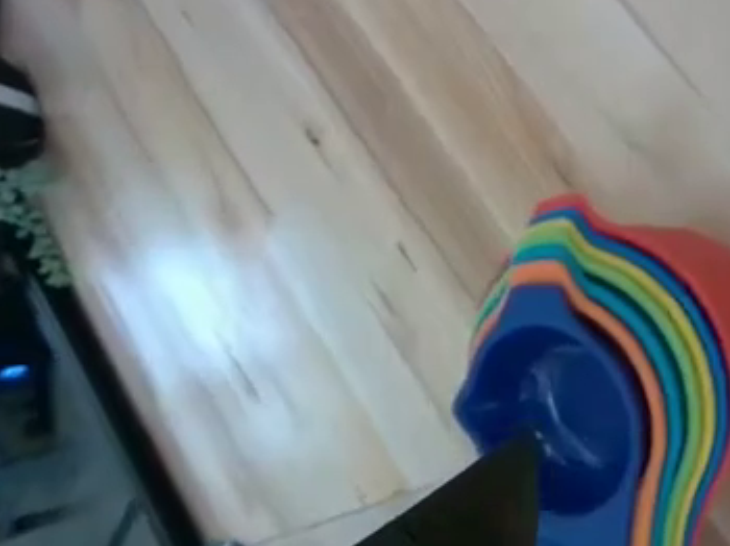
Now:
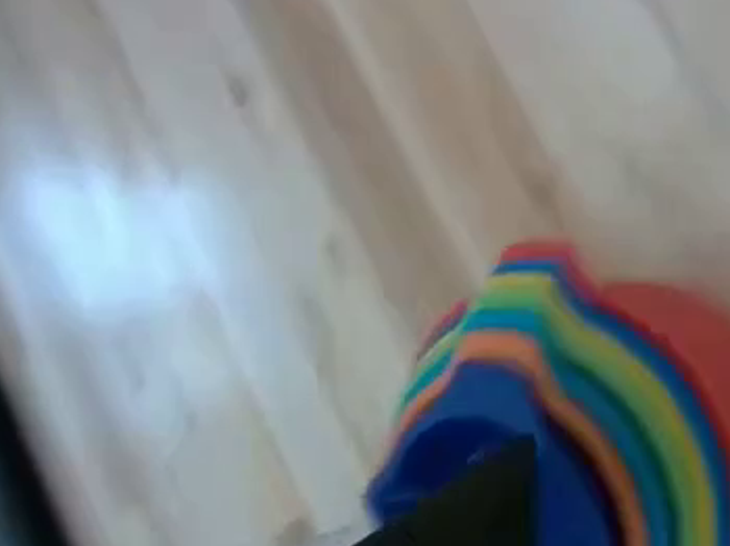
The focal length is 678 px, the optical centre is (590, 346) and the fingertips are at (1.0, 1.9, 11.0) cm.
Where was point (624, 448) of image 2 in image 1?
[637, 332]
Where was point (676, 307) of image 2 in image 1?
[678, 241]
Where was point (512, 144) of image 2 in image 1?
[533, 134]
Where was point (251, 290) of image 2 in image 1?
[339, 301]
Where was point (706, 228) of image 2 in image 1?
[697, 176]
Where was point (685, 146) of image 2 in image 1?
[672, 114]
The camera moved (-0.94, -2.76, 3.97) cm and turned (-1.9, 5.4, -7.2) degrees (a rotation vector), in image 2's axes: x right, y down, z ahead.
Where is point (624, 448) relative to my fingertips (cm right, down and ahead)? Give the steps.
Match in image 1: (637, 332)
Lens distortion: small
With the camera's turn undone = (637, 332) rotated by (1.9, -5.4, 7.2) degrees = (576, 312)
Parallax in y = 312 - 448 = -136 px
Pixels from centre = 312 - 346 = -34 px
Depth = (focal length * move down - pixels from centre * move ahead) / parallax = (678 * (-2.76) - (-34) * 3.97) / (-136) = (-1871.28 - (-134.98)) / (-136) = -1736.3 / (-136) = 12.8 cm
Right of the camera = (x - centre x) * depth / focal length = (624 - 590) * 12.8 / 678 = 0.6 cm
Down from the camera = (y - centre y) * depth / focal length = (448 - 346) * 12.8 / 678 = 1.9 cm
From the fingertips = (right, down, depth) - fingertips = (0.6, 1.9, 12.8) - (1.0, 1.9, 11.0) = (-0.4, 0.0, 1.8) cm
Would closing now pinch that exact spot? no
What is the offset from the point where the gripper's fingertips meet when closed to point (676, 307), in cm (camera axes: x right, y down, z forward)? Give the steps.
Match in image 1: (678, 241)
Lens distortion: small
With the camera's turn undone = (678, 241) rotated by (1.9, -5.4, 7.2) degrees = (628, 227)
Parallax in y = 227 - 307 = -80 px
Pixels from centre = 227 - 346 = -119 px
Depth = (focal length * move down - pixels from centre * move ahead) / parallax = (678 * (-2.76) - (-119) * 3.97) / (-80) = (-1871.28 - (-472.43)) / (-80) = -1398.85 / (-80) = 17.5 cm
Right of the camera = (x - centre x) * depth / focal length = (676 - 590) * 17.5 / 678 = 2.2 cm
Down from the camera = (y - centre y) * depth / focal length = (307 - 346) * 17.5 / 678 = -1.0 cm
From the fingertips = (right, down, depth) - fingertips = (2.2, -1.0, 17.5) - (1.0, 1.9, 11.0) = (1.2, -2.9, 6.5) cm
Would closing now pinch that exact spot? no
